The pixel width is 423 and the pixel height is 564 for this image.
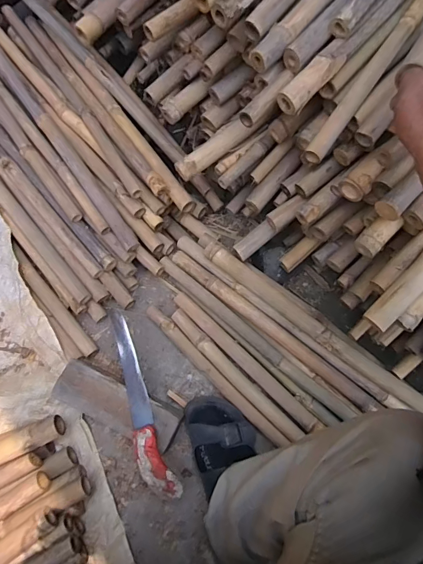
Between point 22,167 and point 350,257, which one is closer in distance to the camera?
point 350,257

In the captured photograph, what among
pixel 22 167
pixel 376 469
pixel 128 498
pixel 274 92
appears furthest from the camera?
pixel 22 167

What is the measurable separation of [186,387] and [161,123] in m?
0.572

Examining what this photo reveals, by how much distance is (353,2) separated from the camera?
0.496 meters

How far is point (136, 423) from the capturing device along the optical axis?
67.4 cm

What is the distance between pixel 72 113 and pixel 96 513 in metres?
0.770

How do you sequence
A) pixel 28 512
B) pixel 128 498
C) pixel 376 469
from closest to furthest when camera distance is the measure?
pixel 376 469 → pixel 28 512 → pixel 128 498

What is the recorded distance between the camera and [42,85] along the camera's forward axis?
31.52 inches

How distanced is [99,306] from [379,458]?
23.55 inches

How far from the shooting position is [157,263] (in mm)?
782

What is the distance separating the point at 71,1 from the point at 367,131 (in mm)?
665

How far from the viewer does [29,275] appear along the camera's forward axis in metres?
0.793

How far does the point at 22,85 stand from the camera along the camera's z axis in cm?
79.2

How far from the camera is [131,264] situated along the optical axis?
79.5cm

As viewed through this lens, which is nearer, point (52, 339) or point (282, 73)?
point (282, 73)

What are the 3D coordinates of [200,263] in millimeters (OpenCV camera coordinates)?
(-22, -37, 775)

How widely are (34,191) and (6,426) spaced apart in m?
0.466

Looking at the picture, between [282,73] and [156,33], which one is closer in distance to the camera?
[282,73]

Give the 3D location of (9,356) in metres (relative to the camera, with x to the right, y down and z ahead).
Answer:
(-0.411, 0.152, 0.784)

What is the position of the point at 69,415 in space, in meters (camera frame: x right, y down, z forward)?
(-0.276, 0.260, 0.748)

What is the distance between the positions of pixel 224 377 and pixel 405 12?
2.147 ft

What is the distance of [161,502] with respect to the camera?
69.2 cm

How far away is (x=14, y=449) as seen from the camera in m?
0.670
